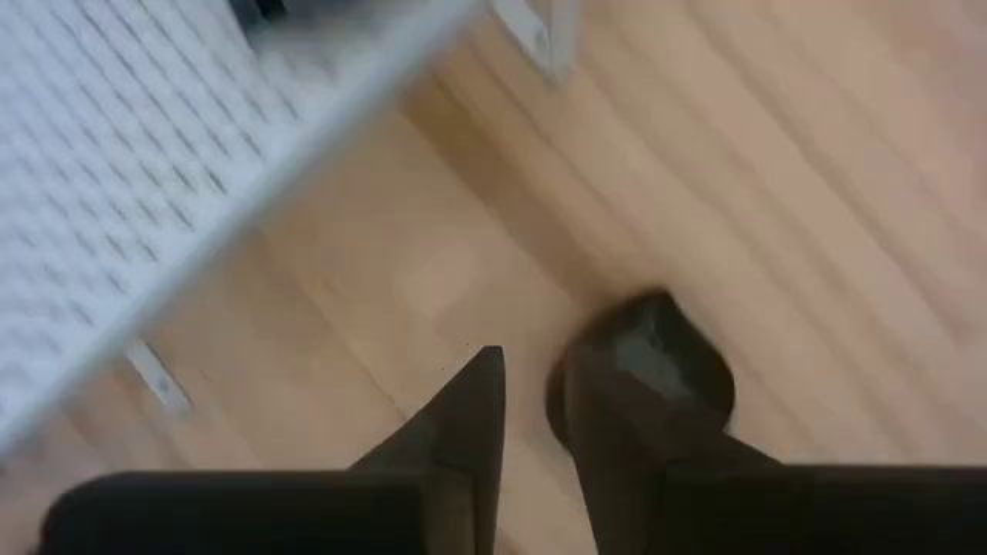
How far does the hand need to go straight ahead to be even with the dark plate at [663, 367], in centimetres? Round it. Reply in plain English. The remaining forward travel before the fingers are even with the dark plate at [663, 367] is 12 cm.
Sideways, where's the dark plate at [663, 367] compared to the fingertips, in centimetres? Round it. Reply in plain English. Lining my fingers up with the dark plate at [663, 367] takes a sideways move of 7 cm right.
